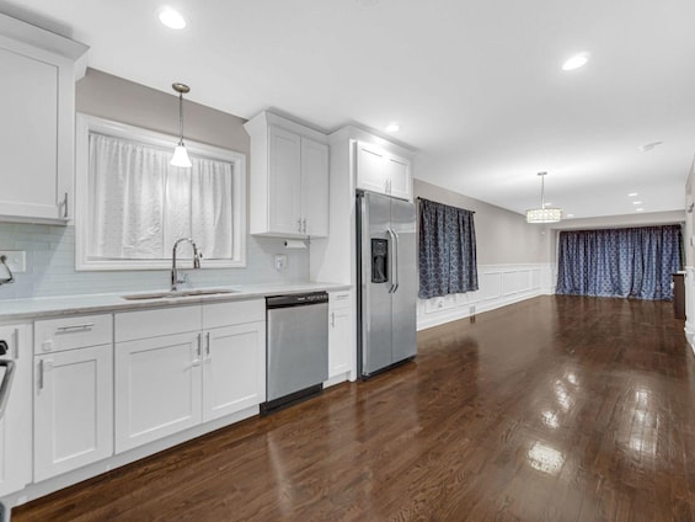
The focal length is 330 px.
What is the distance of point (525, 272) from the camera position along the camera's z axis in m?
9.36

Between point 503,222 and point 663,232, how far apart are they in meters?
4.94

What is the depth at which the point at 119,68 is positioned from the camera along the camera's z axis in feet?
7.33

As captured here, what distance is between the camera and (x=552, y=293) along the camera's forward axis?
426 inches

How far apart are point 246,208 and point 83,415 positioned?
6.28 feet

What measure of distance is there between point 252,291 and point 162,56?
1673 millimetres

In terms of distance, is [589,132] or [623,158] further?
[623,158]

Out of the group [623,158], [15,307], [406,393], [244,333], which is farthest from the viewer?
[623,158]

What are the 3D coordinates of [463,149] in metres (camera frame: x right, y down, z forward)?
(1.37, -1.33, 3.97)

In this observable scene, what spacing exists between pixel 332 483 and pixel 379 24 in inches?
98.6

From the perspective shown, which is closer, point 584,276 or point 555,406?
point 555,406

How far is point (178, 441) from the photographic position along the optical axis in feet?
6.79

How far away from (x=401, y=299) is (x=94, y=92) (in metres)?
3.12

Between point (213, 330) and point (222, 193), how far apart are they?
131 centimetres

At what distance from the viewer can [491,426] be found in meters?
2.31

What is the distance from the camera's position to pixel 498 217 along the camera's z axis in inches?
315

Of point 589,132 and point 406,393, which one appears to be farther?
point 589,132

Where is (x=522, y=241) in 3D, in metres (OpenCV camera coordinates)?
(4.81, -0.53, 9.26)

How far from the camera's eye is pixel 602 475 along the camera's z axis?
70.7 inches

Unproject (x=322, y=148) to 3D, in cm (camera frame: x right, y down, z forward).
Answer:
(-25, -113, 333)

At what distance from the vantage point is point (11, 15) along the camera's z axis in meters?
1.73

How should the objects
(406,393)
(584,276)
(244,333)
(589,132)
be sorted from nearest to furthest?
(244,333), (406,393), (589,132), (584,276)

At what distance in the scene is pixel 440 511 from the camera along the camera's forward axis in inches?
60.4
